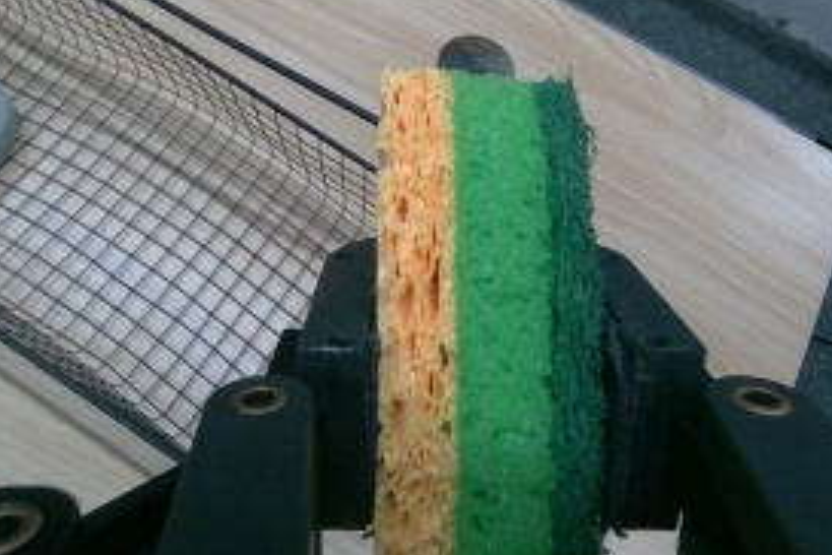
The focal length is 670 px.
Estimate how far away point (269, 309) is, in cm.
34.2
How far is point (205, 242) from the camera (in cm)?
35.3
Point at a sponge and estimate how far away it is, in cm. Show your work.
Location: (492, 410)
Edges: (382, 341), (598, 341)
Size in the image = 598 - 382 = 216 px
True size ≈ 2.5 cm
Distance from the camera = focal length * true size / size in the image = 670 * 2.5 / 216 = 7.8 cm
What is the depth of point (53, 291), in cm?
33.0
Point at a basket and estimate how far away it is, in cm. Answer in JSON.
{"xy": [141, 242], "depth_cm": 34.9}
